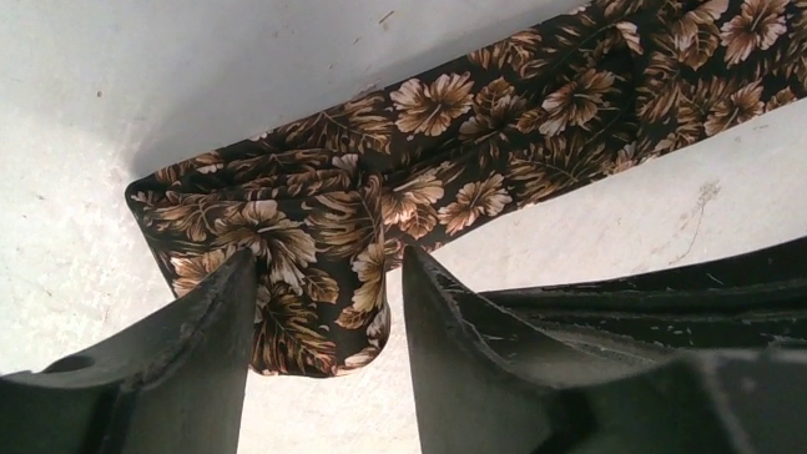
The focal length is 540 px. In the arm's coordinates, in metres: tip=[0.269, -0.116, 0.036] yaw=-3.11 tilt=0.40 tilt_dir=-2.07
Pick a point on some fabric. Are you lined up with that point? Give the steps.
Fabric: pixel (720, 39)
Where the gripper would land: (324, 257)
Gap right in the image ≈ 0.124 m
Gap up in the image ≈ 0.050 m
Image right, in the arm's axes = (cos(yaw), sin(yaw)) = (cos(-3.11), sin(-3.11)) = (-1.000, -0.032)
Image up, in the arm's axes = (-sin(yaw), cos(yaw)) = (0.032, -1.000)
Move = gap right × image right + gap up × image up = 0.124 × (-1.000, -0.032) + 0.050 × (0.032, -1.000) = (-0.122, -0.054) m
New position = tip + move = (0.269, -0.116) + (-0.122, -0.054) = (0.147, -0.170) m
Distance to move = √((-0.122)² + (-0.054)²) = 0.133 m
Lined up (within 0.02 m)? 0.133 ≥ 0.02, so no
